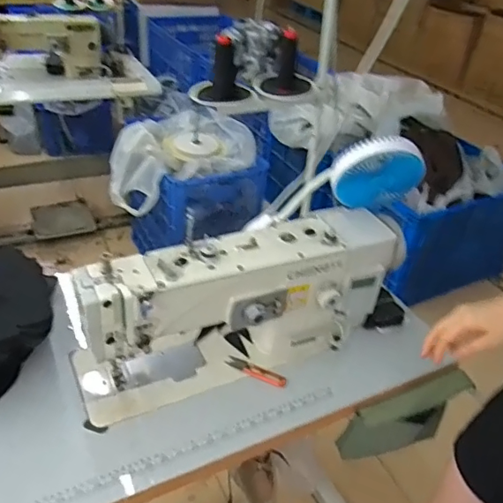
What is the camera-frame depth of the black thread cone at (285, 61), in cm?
100.6
